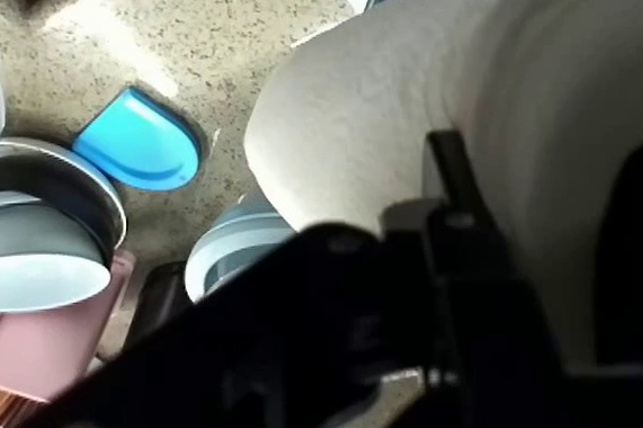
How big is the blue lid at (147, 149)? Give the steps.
True size ~ 10.2 cm
Endpoints: (98, 115), (190, 178)
Size in the image = sqrt((190 - 98)**2 + (178 - 115)**2) = 112 px
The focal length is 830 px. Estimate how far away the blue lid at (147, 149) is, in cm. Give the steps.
Depth = focal length * true size / size in the image = 830 * 10.2 / 112 = 75.6 cm
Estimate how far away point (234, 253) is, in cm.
67.7
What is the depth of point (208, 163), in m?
0.779
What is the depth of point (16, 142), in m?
0.755
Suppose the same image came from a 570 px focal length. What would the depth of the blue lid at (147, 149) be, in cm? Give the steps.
Depth = focal length * true size / size in the image = 570 * 10.2 / 112 = 51.9 cm
